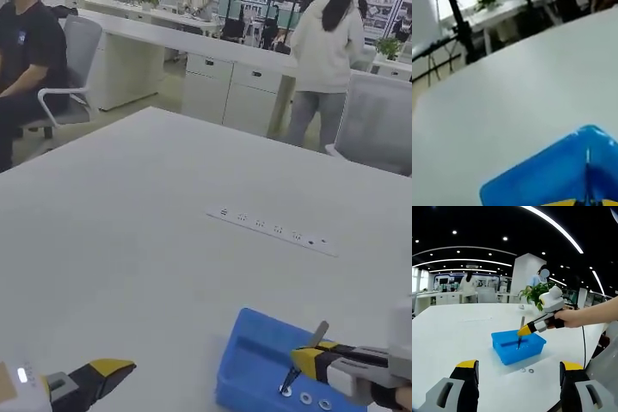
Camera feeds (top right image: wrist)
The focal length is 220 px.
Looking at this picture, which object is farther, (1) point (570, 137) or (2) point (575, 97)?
(2) point (575, 97)

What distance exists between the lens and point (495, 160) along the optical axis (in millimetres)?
288

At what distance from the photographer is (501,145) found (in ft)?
1.015

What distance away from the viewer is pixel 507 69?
0.553 meters

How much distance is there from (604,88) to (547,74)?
0.142 m

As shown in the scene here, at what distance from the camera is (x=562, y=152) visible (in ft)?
0.633

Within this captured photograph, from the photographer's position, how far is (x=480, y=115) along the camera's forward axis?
15.88 inches

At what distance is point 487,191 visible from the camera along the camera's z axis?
0.583 ft

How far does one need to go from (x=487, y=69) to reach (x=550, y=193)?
1.498ft

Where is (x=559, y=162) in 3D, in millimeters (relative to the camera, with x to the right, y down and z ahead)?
(40, 56, 196)

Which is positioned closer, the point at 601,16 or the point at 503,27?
the point at 601,16

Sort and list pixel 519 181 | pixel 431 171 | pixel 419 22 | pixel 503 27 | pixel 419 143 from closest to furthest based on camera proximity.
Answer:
pixel 519 181 → pixel 431 171 → pixel 419 143 → pixel 503 27 → pixel 419 22

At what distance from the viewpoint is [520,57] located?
0.594 m

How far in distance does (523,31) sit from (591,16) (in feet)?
6.719

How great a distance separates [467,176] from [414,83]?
4.467 metres

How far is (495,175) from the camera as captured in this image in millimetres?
265

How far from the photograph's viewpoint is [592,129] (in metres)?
0.185

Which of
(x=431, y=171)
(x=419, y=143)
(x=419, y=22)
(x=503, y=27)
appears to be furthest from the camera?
(x=419, y=22)

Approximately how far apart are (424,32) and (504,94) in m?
4.150

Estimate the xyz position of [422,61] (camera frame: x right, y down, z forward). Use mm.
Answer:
(-1970, -805, 4205)

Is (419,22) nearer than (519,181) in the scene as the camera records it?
No

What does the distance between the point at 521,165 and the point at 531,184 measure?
0.023 meters

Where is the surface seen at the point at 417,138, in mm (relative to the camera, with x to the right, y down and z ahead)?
(-213, 74, 431)
